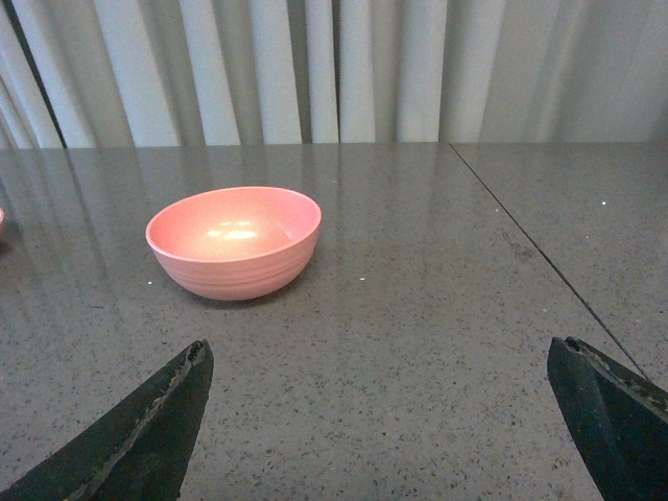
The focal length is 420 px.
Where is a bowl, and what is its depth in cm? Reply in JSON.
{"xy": [233, 244], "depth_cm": 37.6}
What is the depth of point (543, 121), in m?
0.713
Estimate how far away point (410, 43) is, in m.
0.631
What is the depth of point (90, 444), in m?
0.066
